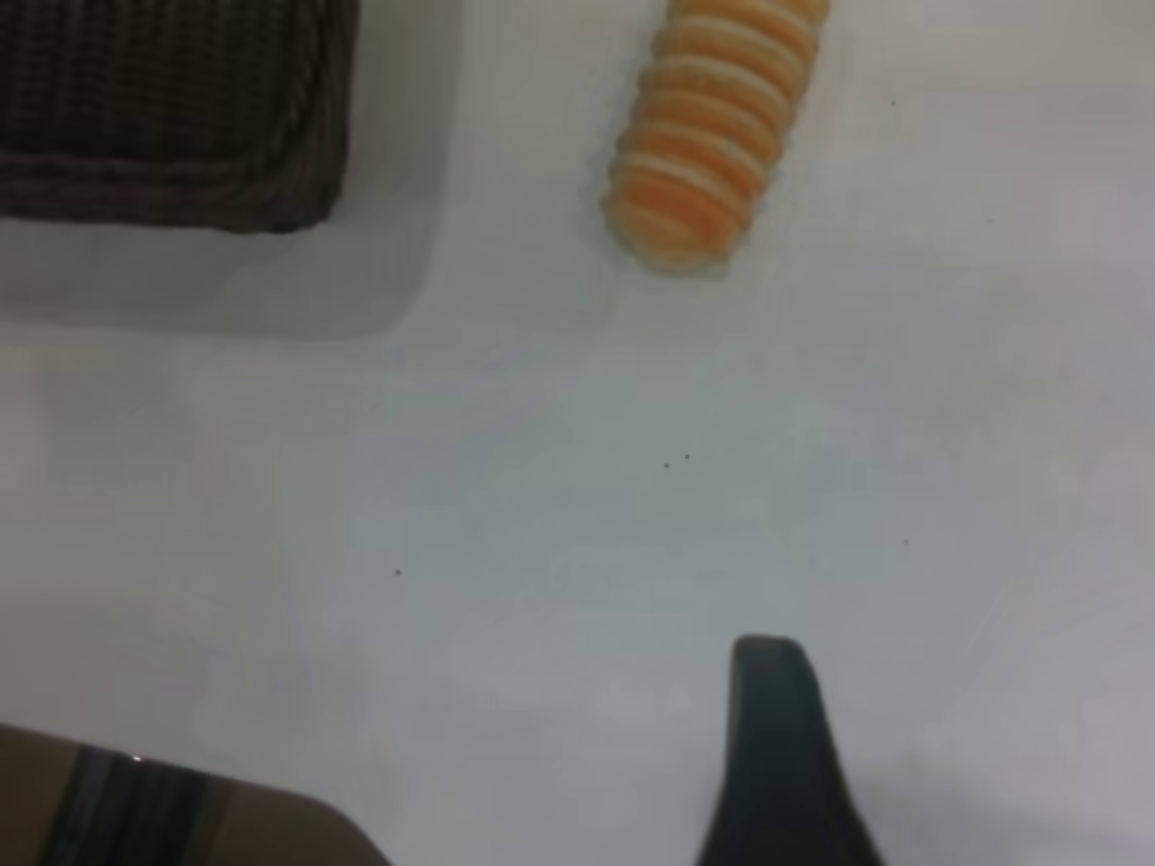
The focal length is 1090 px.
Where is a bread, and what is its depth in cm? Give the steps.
Location: (719, 127)
Edge pixels: (637, 95), (783, 148)
Size in pixels = √((783 − 637)² + (148 − 95)²) = 155 px
Real size ≈ 6.1 cm
Distance = focal length × real size ÷ size in pixels = 1090 × 6.1 ÷ 155 = 42.9 cm
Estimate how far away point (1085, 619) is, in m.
0.40
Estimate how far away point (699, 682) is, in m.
0.41
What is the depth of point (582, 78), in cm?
48.1
